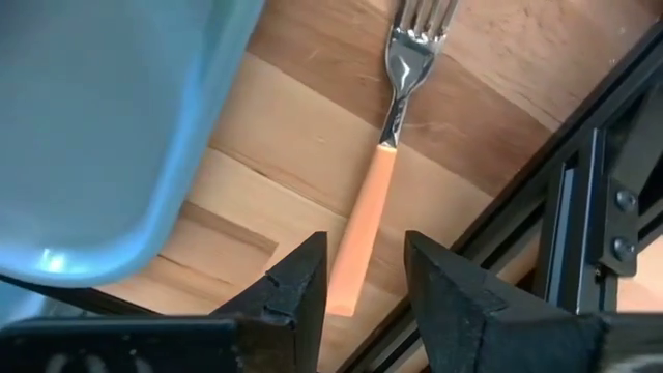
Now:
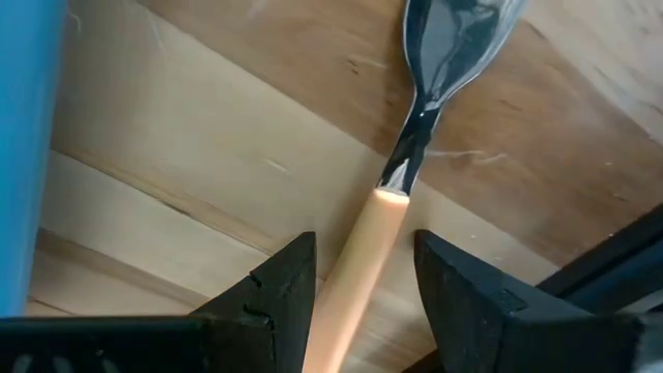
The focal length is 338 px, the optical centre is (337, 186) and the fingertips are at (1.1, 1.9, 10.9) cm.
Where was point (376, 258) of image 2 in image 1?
[380, 196]
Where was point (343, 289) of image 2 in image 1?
[358, 228]
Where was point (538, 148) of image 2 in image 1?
[464, 119]
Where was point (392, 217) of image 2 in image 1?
[387, 162]
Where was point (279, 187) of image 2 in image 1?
[322, 152]
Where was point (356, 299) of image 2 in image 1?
[368, 236]
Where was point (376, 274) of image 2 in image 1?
[381, 209]
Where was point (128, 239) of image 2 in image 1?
[227, 198]
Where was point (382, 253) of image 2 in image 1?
[384, 190]
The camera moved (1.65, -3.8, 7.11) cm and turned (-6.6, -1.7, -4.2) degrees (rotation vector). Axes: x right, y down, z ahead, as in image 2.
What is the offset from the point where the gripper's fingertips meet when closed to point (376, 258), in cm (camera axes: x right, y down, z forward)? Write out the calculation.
In image 1: (380, 196)
Lens distortion: small
Without the rotation = (380, 196) rotated by (6.6, 1.7, 4.2) degrees = (391, 161)
Disparity in y = 161 - 258 = -97 px
Pixels from centre = 161 - 186 = -25 px
Depth = (focal length * move down - pixels from centre * move ahead) / disparity = (338 * (-3.8) - (-25) * 7.11) / (-97) = (-1284.4 - (-177.75)) / (-97) = -1106.65 / (-97) = 11.4 cm
Right of the camera = (x - centre x) * depth / focal length = (376 - 337) * 11.4 / 338 = 1.3 cm
Down from the camera = (y - centre y) * depth / focal length = (258 - 186) * 11.4 / 338 = 2.4 cm
From the fingertips = (right, down, depth) - fingertips = (1.3, 2.4, 11.4) - (1.1, 1.9, 10.9) = (0.2, 0.5, 0.5) cm
Would closing now pinch that exact spot? yes
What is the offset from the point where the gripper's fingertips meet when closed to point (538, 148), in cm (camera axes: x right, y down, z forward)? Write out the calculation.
In image 1: (464, 119)
Lens distortion: small
Without the rotation = (464, 119) rotated by (6.6, 1.7, 4.2) degrees = (486, 87)
Disparity in y = 87 - 148 = -61 px
Pixels from centre = 87 - 186 = -99 px
Depth = (focal length * move down - pixels from centre * move ahead) / disparity = (338 * (-3.8) - (-99) * 7.11) / (-61) = (-1284.4 - (-703.89)) / (-61) = -580.51 / (-61) = 9.5 cm
Right of the camera = (x - centre x) * depth / focal length = (538 - 337) * 9.5 / 338 = 5.6 cm
Down from the camera = (y - centre y) * depth / focal length = (148 - 186) * 9.5 / 338 = -1.1 cm
From the fingertips = (right, down, depth) - fingertips = (5.6, -1.1, 9.5) - (1.1, 1.9, 10.9) = (4.5, -3.0, -1.4) cm
Would closing now pinch that exact spot? no
